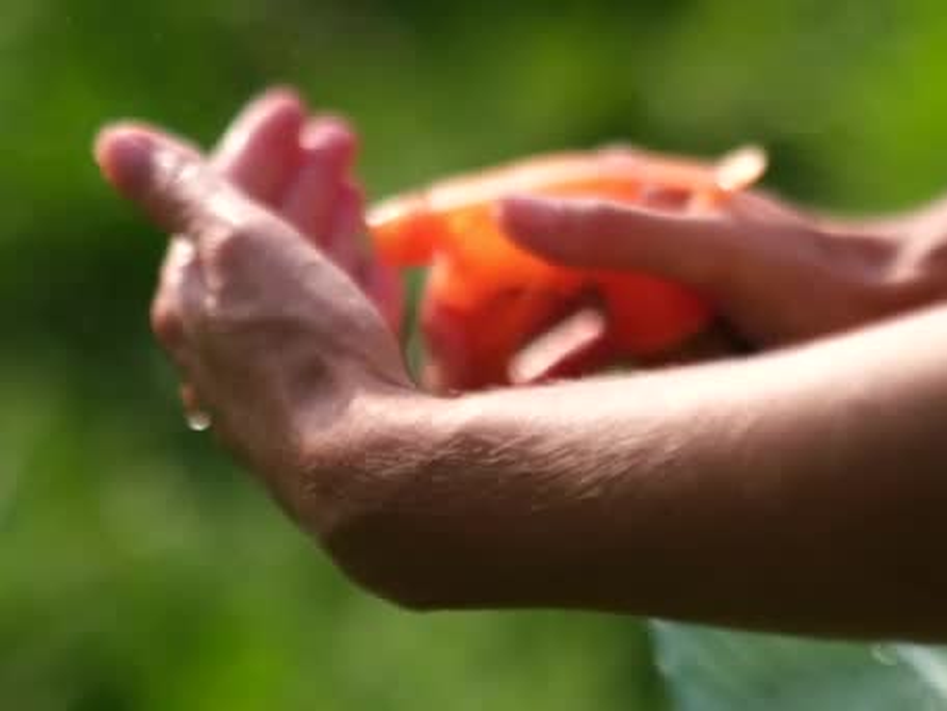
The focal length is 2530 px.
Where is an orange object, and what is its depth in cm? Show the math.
Pixel: (528, 285)
Edge pixels: (391, 265), (761, 173)
Size in pixels = √((761 - 391)² + (265 - 173)²) = 381 px
Real size ≈ 14.5 cm
Depth = focal length · real size / size in pixels = 2530 · 14.5 / 381 = 96.3 cm
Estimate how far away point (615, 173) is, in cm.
99.7
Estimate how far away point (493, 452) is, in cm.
75.0
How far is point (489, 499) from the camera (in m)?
0.743
